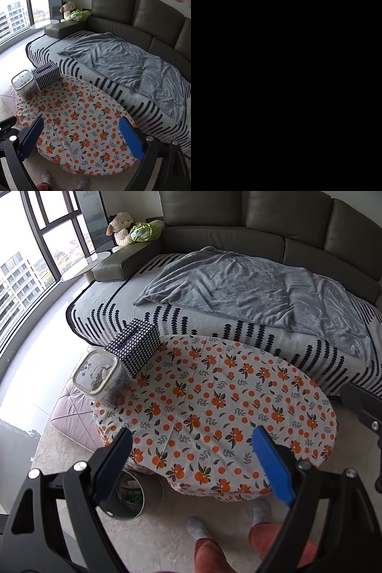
the table at (78, 116) depth value: 58.9 cm
the spot at pixel (98, 135) depth value: 54.1 cm
the spot at pixel (132, 50) depth value: 101.6 cm
the sofa at (134, 37) depth value: 105.7 cm
